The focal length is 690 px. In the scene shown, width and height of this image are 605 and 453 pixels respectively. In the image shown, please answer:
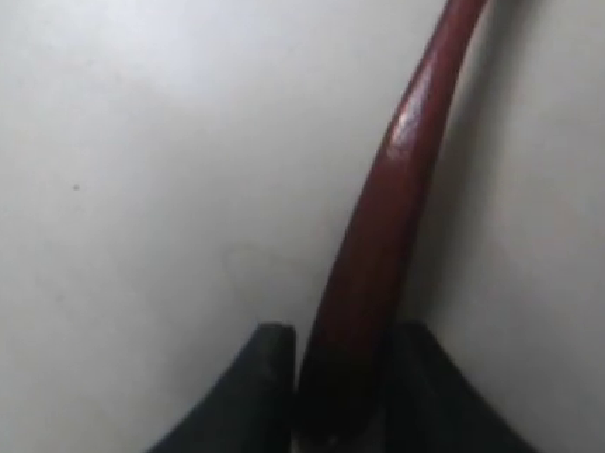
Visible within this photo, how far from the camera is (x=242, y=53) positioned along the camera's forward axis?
151 millimetres

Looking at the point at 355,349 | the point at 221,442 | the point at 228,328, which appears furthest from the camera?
the point at 228,328

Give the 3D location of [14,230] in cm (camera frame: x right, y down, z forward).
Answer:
(-6.2, 0.1, 15.6)

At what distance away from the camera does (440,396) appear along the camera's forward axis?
91 millimetres

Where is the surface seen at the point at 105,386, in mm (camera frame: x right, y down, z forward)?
(-39, 32, 143)

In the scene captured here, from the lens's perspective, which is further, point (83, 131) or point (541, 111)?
point (83, 131)

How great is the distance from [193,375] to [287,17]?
0.078 m

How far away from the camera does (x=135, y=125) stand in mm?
154

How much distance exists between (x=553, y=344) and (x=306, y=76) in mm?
73

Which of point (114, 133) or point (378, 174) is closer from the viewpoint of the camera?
point (378, 174)

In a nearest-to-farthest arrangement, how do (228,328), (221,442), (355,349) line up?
(221,442), (355,349), (228,328)

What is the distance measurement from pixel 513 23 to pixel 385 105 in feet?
0.100

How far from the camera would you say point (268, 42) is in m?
0.150

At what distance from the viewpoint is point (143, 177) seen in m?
0.151

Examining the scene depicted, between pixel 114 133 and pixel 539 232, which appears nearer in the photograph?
pixel 539 232

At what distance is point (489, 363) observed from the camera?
0.408 feet

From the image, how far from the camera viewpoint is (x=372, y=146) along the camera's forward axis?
0.454 ft

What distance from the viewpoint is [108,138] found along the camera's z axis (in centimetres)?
15.5

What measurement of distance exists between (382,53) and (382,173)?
3.3 cm

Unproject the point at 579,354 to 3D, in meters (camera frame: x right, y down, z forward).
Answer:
(0.049, 0.022, 0.121)

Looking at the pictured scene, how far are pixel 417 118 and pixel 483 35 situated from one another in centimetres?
2.9

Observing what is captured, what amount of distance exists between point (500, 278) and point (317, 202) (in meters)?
0.039

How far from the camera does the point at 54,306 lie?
15.0 cm
